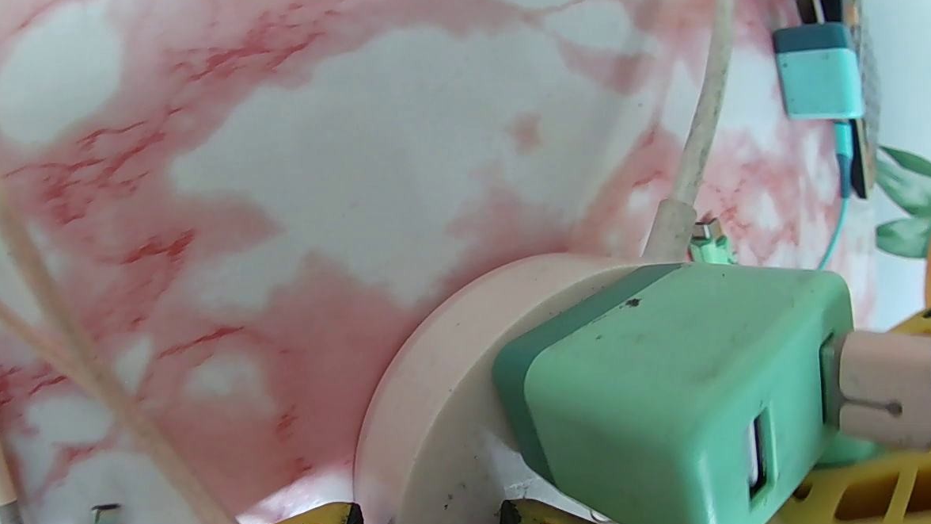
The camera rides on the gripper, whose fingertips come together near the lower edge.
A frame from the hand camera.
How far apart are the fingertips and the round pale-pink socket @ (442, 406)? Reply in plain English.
The straight-line distance between the gripper tips and the round pale-pink socket @ (442, 406) is 0.025 m.
